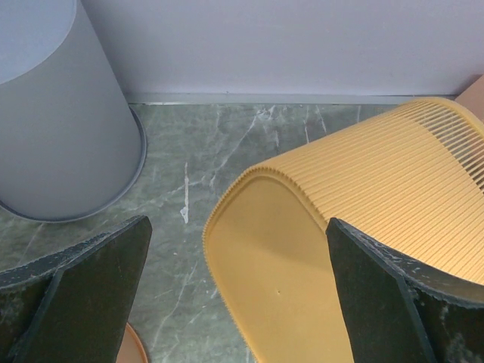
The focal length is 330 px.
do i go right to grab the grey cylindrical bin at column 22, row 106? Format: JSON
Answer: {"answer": false}
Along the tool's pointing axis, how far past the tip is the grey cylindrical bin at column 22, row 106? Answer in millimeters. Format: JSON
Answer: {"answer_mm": 154}
